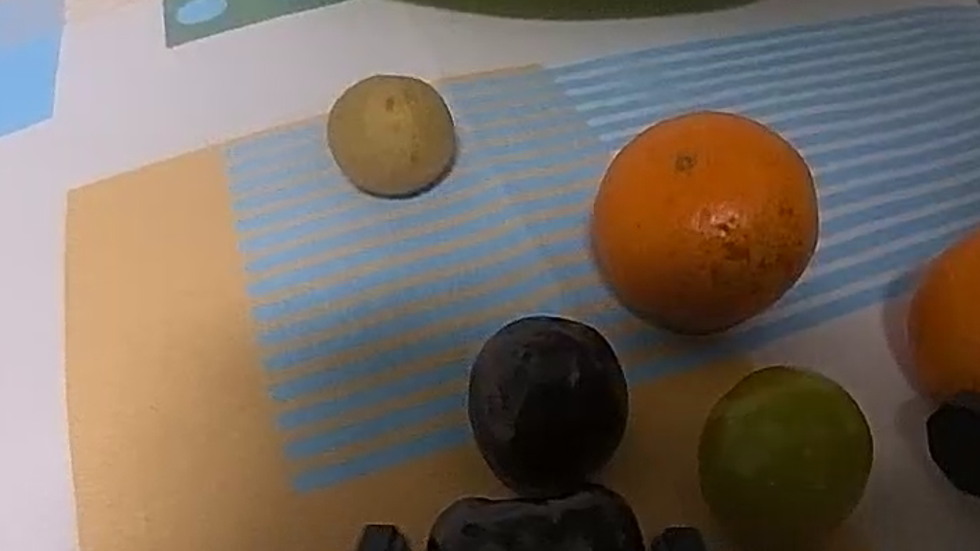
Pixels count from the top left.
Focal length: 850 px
Someone named the side of the orange @ (703, 211) that the dark round fruit @ (550, 398) is on and got it wrong. Which side did they name, right or left?
(A) left
(B) right
=> B
If the orange @ (703, 211) shifted slightly left in the frame, would the horizontal distance between the orange @ (703, 211) and the dark round fruit @ (550, 398) shrink?
(A) no
(B) yes
=> B
